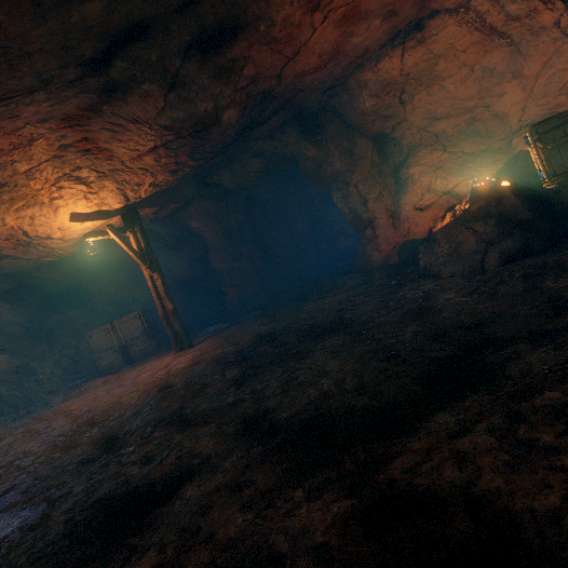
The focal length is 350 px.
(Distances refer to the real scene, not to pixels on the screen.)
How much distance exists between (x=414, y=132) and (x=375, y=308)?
6.31 metres

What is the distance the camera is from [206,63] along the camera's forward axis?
17.9 feet

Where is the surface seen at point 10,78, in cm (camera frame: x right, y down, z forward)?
(-362, -272, 428)

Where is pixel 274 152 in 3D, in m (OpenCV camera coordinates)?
(-0.33, -4.29, 11.12)

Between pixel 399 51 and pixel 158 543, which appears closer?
pixel 158 543

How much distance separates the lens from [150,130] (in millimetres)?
6438

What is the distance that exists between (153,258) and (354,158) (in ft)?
22.8

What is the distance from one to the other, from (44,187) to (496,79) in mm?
11089

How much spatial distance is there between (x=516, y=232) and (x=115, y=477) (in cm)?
624

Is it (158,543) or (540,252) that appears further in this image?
(540,252)

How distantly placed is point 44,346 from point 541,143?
60.5 feet

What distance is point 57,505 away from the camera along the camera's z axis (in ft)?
10.9

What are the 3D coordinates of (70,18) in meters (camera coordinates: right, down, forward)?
(-2.42, -3.00, 3.67)

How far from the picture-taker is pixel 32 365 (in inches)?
558

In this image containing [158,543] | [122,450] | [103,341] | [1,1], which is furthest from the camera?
[103,341]

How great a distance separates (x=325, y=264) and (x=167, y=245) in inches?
379

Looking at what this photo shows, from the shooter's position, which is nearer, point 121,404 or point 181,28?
point 181,28

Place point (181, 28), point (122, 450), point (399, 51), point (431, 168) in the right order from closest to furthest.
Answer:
point (122, 450) < point (181, 28) < point (399, 51) < point (431, 168)

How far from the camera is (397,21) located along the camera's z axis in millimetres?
7362

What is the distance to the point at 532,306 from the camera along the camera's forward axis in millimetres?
3664

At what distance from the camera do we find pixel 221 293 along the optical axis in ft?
51.8

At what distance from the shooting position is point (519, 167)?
27.2 feet

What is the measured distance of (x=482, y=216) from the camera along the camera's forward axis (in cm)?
632
